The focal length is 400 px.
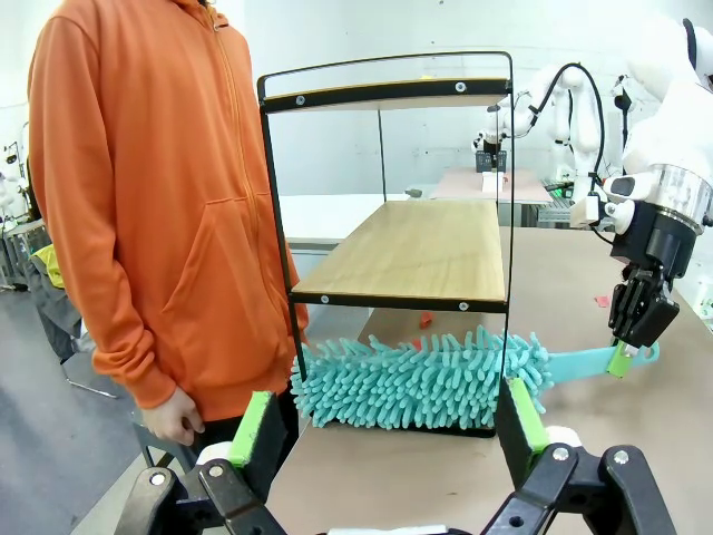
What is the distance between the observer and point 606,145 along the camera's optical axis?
261.2cm

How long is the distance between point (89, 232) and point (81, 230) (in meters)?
0.012

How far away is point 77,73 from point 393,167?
3387mm

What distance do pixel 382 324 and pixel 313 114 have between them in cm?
227.8

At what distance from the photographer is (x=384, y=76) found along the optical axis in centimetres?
323.6

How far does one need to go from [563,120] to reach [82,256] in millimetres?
2678

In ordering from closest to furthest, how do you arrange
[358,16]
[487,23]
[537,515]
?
[537,515] → [487,23] → [358,16]

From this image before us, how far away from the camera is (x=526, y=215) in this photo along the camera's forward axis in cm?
196.5

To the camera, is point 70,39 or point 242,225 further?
point 242,225

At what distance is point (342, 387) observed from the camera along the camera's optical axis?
0.403m

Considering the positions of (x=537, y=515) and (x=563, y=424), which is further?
(x=563, y=424)

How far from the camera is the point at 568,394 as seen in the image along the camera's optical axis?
436 mm

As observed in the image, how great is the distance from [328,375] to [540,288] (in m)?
0.477

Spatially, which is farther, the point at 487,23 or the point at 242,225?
the point at 487,23

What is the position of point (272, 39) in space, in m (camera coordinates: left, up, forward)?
(0.520, 1.393, 1.925)

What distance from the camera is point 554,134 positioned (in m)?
2.378

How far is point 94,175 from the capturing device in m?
0.407

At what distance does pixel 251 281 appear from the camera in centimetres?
59.5

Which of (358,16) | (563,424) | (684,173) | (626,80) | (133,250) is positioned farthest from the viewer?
(358,16)

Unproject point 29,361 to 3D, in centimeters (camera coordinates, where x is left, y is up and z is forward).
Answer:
(234.4, -51.7, 207.5)

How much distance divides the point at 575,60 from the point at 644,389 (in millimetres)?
3384

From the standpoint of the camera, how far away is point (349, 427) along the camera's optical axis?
1.403 ft

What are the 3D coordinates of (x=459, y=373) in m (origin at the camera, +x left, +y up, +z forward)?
(-0.089, -0.081, 0.366)
